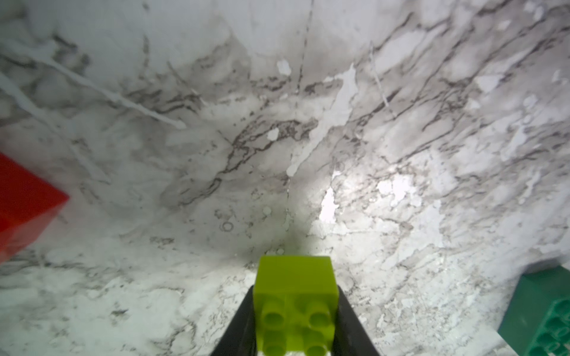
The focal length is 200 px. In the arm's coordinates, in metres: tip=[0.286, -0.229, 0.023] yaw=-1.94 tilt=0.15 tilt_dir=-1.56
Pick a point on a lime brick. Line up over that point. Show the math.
Lime brick: pixel (295, 289)
Going straight down, the gripper lands at: (291, 294)
Gap right in the picture ≈ 0.000 m
Gap up in the picture ≈ 0.020 m
Picture right, in the arm's axes = (cos(yaw), sin(yaw)) = (cos(-1.94), sin(-1.94)) = (-0.361, -0.933)
Picture up, in the arm's axes = (-sin(yaw), cos(yaw)) = (0.933, -0.361)
Move = gap right × picture right + gap up × picture up = 0.000 × (-0.361, -0.933) + 0.020 × (0.933, -0.361) = (0.019, -0.007) m
Goal = tip + move = (0.286, -0.229) + (0.019, -0.007) = (0.305, -0.236) m
Length of the move = √(0.019² + (-0.007)²) = 0.02025 m
Lined up before moving (within 0.02 m)? 0.02025 ≥ 0.02, so no
